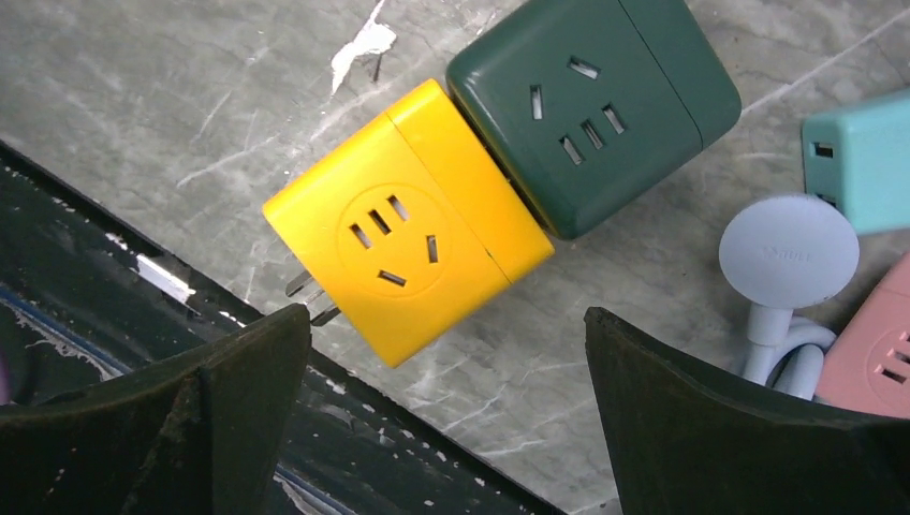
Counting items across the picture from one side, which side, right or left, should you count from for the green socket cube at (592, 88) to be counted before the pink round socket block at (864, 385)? left
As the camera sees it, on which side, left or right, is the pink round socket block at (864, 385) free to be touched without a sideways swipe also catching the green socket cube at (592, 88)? right
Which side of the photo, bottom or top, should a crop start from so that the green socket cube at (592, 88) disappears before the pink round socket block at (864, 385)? top
